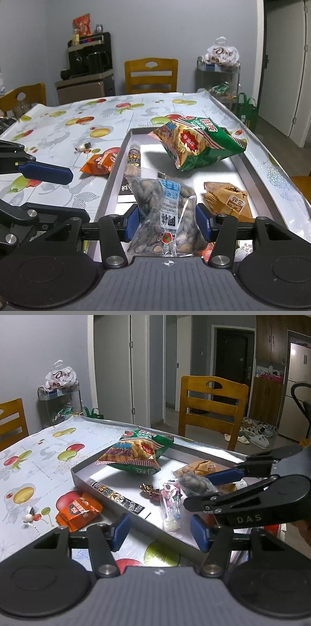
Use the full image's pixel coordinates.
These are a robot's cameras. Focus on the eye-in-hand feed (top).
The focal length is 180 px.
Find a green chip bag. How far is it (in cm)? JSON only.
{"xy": [195, 141], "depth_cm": 24.6}
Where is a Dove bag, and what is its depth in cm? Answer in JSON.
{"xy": [222, 54], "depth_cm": 110.9}
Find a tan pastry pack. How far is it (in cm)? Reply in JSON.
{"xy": [229, 200], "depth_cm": 17.3}
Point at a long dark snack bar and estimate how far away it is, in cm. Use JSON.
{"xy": [133, 156], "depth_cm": 28.9}
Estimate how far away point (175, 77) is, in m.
1.271
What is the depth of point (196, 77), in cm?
142.7
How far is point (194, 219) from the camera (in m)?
0.136
